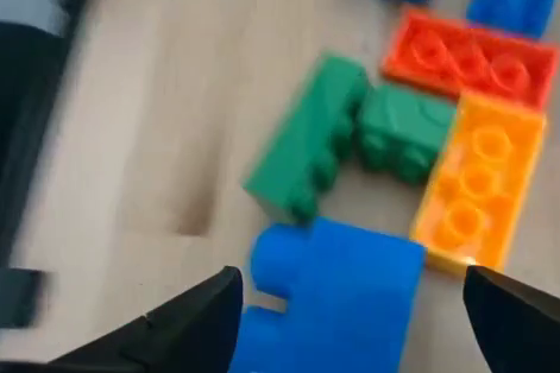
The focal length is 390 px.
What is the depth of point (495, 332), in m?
0.090
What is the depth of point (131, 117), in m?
0.192
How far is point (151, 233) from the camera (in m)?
0.172
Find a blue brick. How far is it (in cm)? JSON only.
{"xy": [332, 314], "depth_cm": 12.1}
